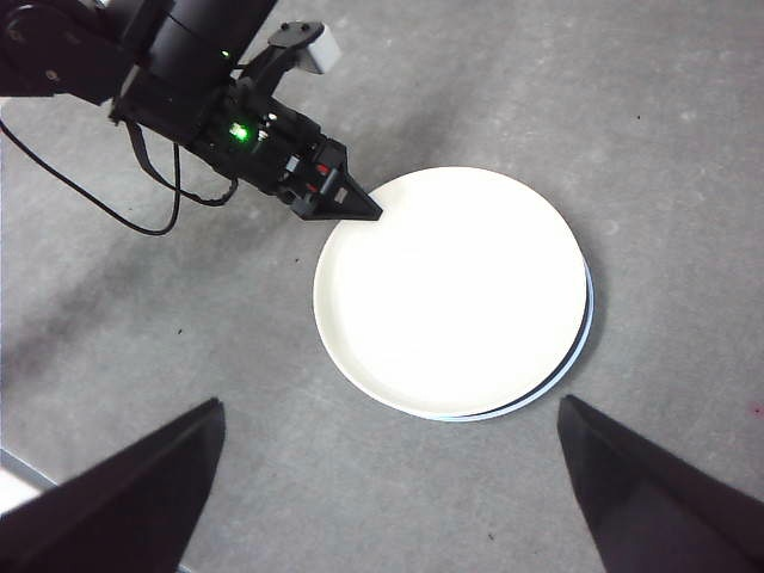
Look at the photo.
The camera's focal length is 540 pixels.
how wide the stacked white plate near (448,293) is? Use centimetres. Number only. 21.9
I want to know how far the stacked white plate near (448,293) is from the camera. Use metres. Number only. 0.434
